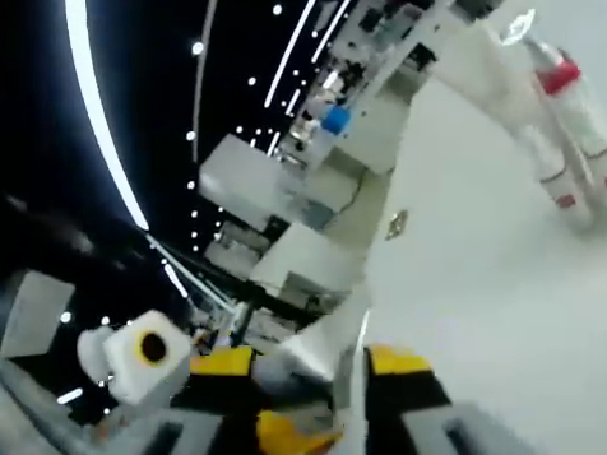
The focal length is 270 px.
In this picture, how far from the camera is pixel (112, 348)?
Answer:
12.9 cm
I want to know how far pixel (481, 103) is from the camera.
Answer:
14.4 cm
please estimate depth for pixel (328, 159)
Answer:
358.4 cm
